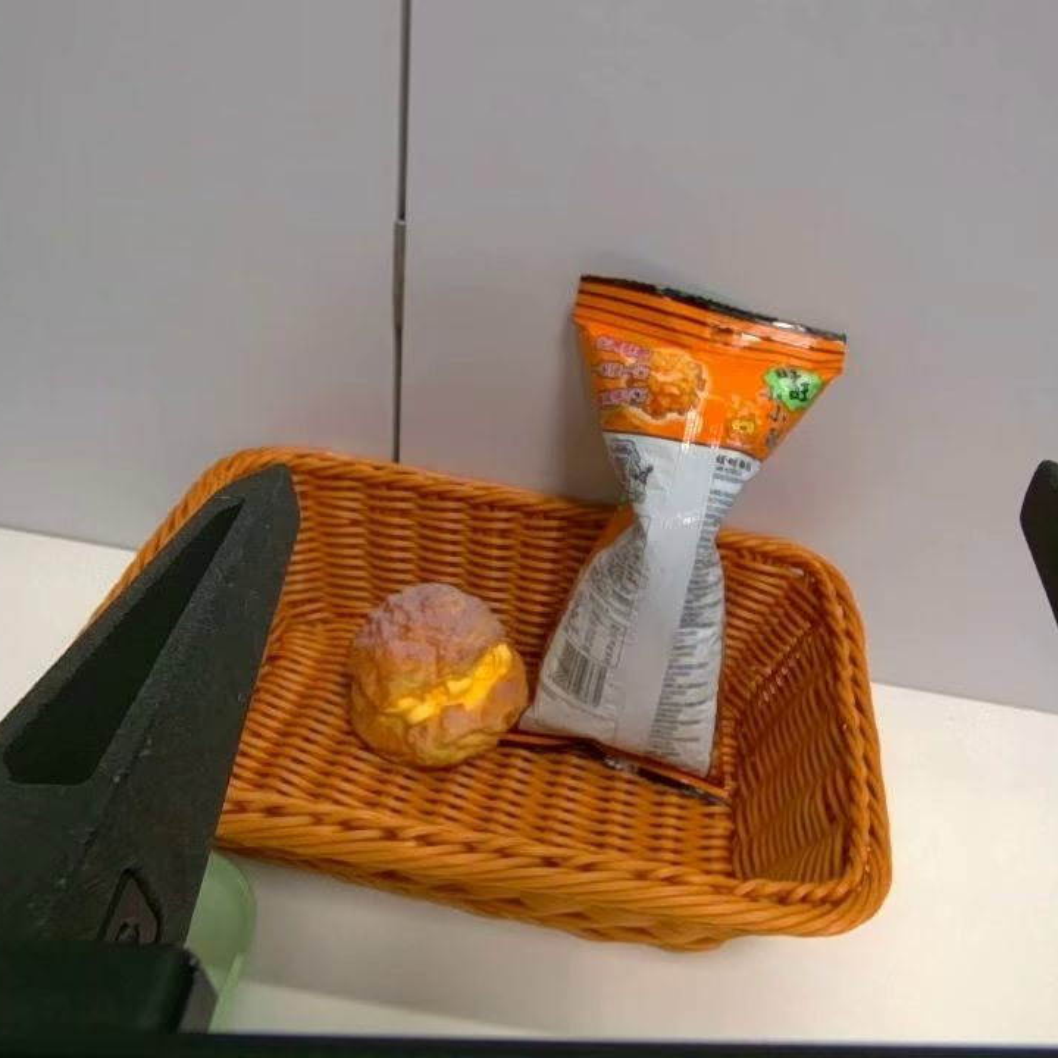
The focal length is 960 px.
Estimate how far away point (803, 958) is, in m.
0.383
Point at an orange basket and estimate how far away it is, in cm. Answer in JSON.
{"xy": [792, 835], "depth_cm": 36.6}
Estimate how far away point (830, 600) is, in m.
0.420
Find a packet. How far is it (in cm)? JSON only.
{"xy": [714, 372], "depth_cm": 36.7}
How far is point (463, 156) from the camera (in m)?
0.356
